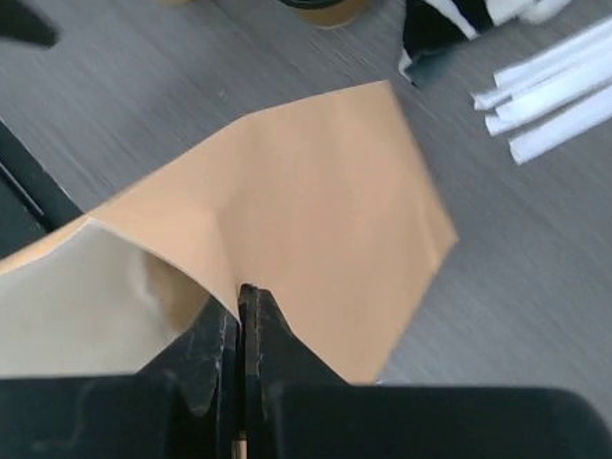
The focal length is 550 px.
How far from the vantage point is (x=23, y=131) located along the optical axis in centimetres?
51.8

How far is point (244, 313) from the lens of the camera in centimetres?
11.8

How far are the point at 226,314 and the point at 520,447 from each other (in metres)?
0.086

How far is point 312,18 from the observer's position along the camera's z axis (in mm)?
440

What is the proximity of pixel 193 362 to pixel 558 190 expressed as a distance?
415 mm

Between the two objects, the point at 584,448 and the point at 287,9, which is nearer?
the point at 584,448

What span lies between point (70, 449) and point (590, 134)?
474mm

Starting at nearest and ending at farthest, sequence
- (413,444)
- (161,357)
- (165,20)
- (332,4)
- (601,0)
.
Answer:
(413,444) < (161,357) < (332,4) < (601,0) < (165,20)

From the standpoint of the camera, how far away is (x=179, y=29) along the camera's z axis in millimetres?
490

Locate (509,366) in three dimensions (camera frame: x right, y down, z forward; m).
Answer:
(0.161, 0.109, 0.449)

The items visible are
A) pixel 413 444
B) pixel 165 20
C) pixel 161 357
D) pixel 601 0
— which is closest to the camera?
pixel 413 444

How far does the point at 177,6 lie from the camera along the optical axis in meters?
0.489

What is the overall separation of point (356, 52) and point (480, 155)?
133 mm

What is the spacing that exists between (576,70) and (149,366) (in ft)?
1.443

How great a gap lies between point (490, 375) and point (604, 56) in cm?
26.0

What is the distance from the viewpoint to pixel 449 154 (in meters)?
0.454

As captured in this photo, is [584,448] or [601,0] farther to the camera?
[601,0]

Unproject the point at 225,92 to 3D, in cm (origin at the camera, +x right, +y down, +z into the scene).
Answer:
(-7.3, -12.2, 48.4)

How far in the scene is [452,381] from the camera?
45.6cm

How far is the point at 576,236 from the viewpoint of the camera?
0.439 metres

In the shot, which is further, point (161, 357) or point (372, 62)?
point (372, 62)

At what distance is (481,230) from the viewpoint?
451 millimetres

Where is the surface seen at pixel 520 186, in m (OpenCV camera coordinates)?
(0.168, -0.034, 0.446)
